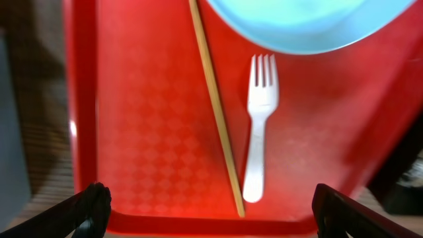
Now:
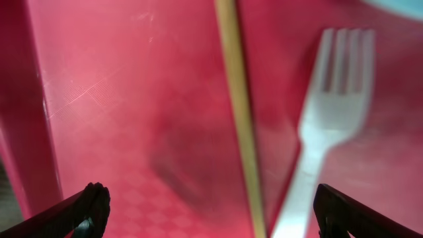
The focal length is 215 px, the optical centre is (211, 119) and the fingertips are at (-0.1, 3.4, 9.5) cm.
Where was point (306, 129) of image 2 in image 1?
[251, 108]
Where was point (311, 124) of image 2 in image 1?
[253, 104]
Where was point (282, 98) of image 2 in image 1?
[236, 93]
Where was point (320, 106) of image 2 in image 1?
[255, 94]
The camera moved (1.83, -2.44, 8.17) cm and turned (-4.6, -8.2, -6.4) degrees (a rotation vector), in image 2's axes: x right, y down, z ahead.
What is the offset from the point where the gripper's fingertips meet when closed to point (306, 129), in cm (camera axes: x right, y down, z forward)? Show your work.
In image 1: (251, 108)
Lens distortion: small
With the camera's turn undone = (251, 108) rotated by (4.6, 8.2, 6.4) degrees = (286, 96)
Disparity in y = 96 - 129 = -33 px
Pixels from centre = 96 - 119 = -23 px
Depth = (focal length * move down - pixels from centre * move ahead) / disparity = (215 * (-2.44) - (-23) * 8.17) / (-33) = (-524.6 - (-187.91)) / (-33) = -336.69 / (-33) = 10.2 cm
Right of the camera = (x - centre x) * depth / focal length = (306 - 211) * 10.2 / 215 = 4.5 cm
Down from the camera = (y - centre y) * depth / focal length = (129 - 119) * 10.2 / 215 = 0.5 cm
From the fingertips = (right, down, depth) - fingertips = (4.5, 0.5, 10.2) - (-0.1, 3.4, 9.5) = (4.6, -2.9, 0.7) cm
Would the fingertips close on that exact spot? no
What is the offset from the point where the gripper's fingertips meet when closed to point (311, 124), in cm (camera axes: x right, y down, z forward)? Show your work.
In image 1: (253, 104)
Lens distortion: small
With the camera's turn undone = (253, 104) rotated by (4.6, 8.2, 6.4) degrees = (289, 92)
Disparity in y = 92 - 124 = -32 px
Pixels from centre = 92 - 119 = -27 px
Depth = (focal length * move down - pixels from centre * move ahead) / disparity = (215 * (-2.44) - (-27) * 8.17) / (-32) = (-524.6 - (-220.59)) / (-32) = -304.01 / (-32) = 9.5 cm
Right of the camera = (x - centre x) * depth / focal length = (311 - 211) * 9.5 / 215 = 4.4 cm
Down from the camera = (y - centre y) * depth / focal length = (124 - 119) * 9.5 / 215 = 0.2 cm
From the fingertips = (right, down, depth) - fingertips = (4.4, 0.2, 9.5) - (-0.1, 3.4, 9.5) = (4.5, -3.2, 0.0) cm
Would the fingertips close on that exact spot? no
